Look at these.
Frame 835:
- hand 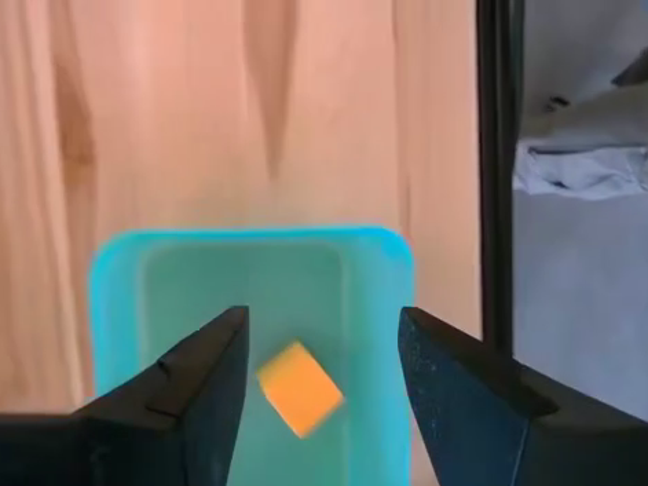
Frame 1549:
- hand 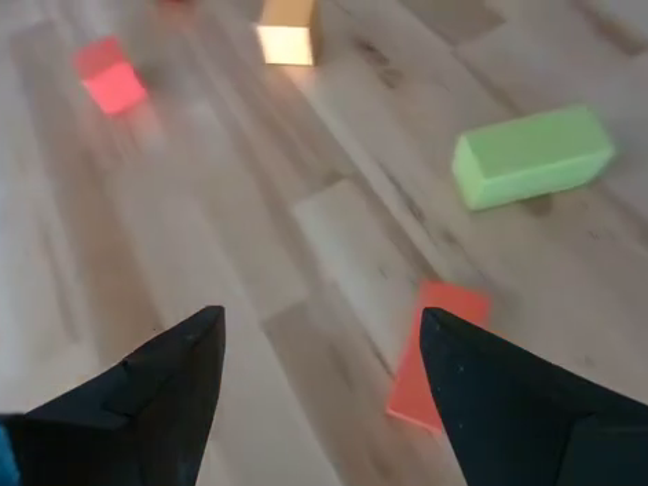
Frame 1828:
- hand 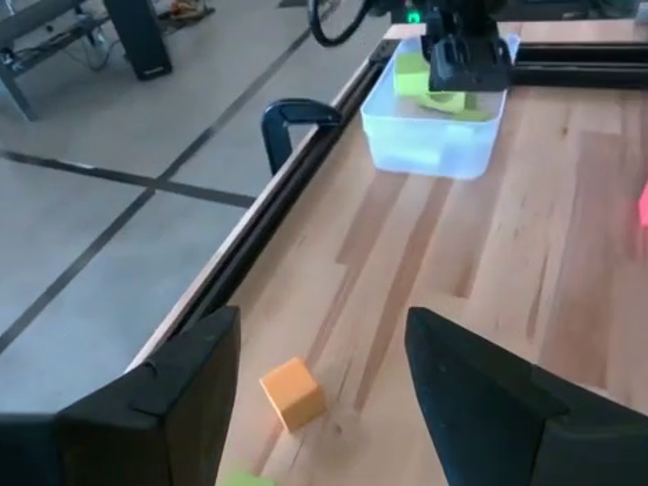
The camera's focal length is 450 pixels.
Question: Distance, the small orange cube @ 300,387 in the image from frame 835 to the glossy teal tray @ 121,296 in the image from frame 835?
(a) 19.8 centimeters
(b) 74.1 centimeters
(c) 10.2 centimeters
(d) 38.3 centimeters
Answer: (c)

